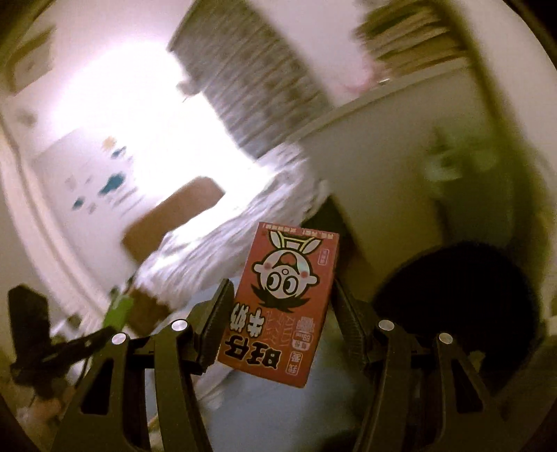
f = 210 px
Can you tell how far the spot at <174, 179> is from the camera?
Estimated at 2677 mm.
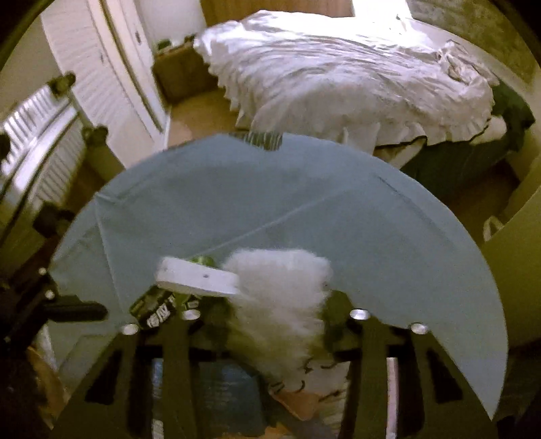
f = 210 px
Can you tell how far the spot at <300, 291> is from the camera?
Estimated at 95 mm.
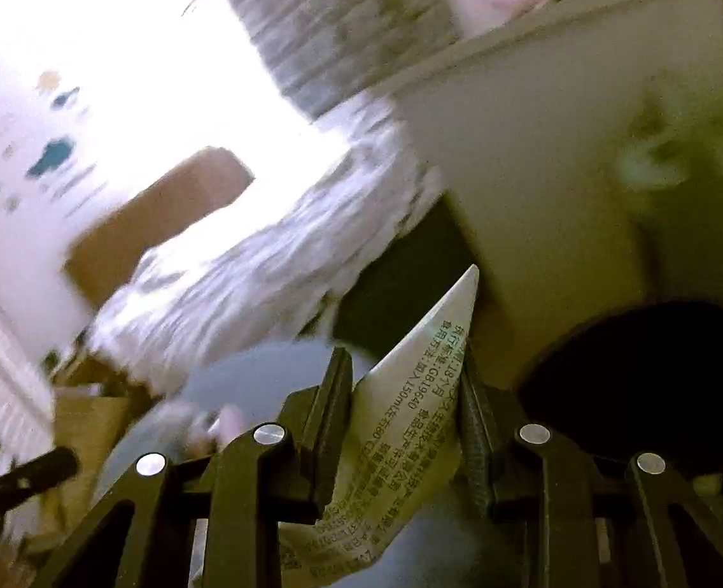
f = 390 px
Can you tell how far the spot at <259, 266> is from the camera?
Estimated at 1383 mm.
